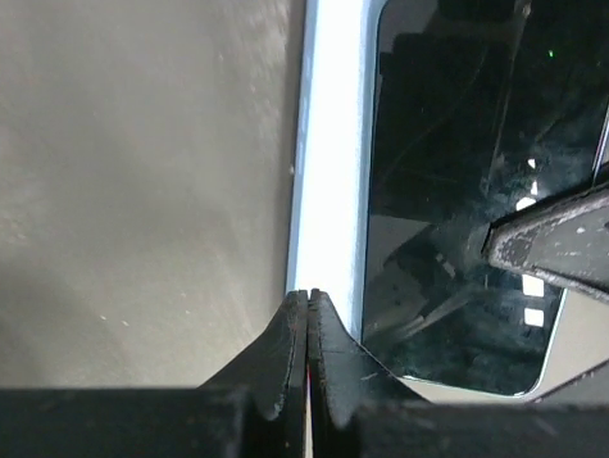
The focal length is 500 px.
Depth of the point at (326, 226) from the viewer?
18.3 cm.

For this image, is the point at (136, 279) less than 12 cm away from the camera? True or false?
False.

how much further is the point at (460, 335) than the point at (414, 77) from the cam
3.1 cm.

